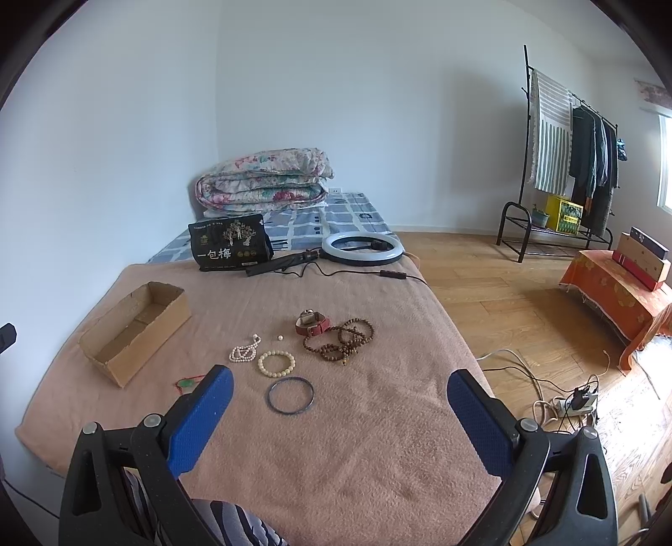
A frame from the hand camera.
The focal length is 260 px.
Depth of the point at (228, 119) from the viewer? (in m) 1.39
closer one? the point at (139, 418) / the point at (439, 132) point at (139, 418)
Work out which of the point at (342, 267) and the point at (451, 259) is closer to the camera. point at (342, 267)
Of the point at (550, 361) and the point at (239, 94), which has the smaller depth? point at (550, 361)
